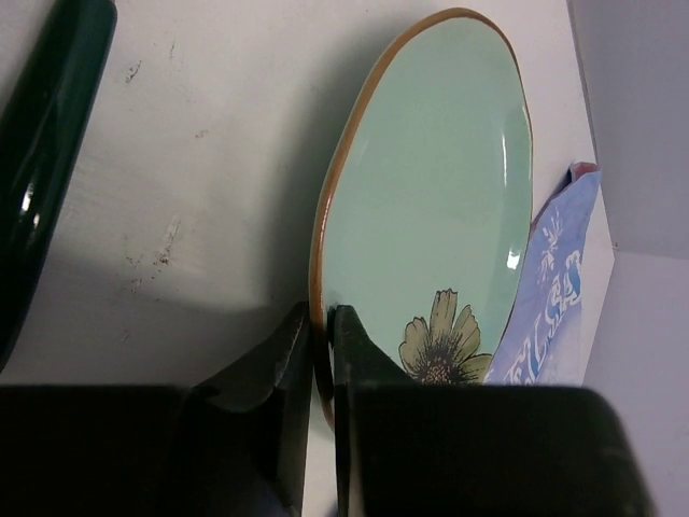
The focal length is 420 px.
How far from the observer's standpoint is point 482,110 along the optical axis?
208 millimetres

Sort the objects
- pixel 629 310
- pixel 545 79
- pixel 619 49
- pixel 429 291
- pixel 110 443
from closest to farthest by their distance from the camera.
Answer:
pixel 110 443
pixel 429 291
pixel 545 79
pixel 619 49
pixel 629 310

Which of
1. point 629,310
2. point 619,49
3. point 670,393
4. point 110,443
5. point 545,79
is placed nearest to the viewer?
point 110,443

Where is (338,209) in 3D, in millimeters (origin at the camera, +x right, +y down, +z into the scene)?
(-1, -20, 150)

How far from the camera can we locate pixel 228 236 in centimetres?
12.1

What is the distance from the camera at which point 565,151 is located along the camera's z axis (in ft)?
1.23

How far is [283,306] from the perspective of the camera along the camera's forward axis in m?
0.14

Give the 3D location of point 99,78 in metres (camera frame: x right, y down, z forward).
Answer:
(-0.049, -0.038, 0.085)

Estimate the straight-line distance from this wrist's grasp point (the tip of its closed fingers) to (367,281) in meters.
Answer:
0.03

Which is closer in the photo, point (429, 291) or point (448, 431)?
point (448, 431)

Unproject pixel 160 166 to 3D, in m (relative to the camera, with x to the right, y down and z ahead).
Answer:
(-0.044, -0.024, 0.103)

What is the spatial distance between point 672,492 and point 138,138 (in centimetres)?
10.8

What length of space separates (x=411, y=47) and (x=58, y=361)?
0.15m

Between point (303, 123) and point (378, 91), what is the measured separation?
0.114 feet

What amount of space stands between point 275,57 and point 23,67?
0.212ft

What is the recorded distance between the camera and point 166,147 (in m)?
0.10

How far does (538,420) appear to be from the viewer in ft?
0.11

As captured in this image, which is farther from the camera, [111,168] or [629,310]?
[629,310]

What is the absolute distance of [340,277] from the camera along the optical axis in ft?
0.52

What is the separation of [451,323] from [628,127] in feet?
1.36

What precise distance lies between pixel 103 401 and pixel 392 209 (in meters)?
0.15

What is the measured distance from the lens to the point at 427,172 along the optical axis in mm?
189

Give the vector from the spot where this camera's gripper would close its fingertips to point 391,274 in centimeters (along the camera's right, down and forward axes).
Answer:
(2.8, -1.3, 3.5)

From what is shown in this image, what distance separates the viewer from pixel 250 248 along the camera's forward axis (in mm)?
128

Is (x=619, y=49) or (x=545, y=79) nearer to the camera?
(x=545, y=79)

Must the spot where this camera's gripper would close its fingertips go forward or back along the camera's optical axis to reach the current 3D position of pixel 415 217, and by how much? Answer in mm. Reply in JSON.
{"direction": "forward", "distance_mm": 40}

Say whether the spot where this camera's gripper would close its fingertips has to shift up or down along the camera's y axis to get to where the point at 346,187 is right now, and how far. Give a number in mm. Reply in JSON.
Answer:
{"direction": "up", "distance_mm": 45}
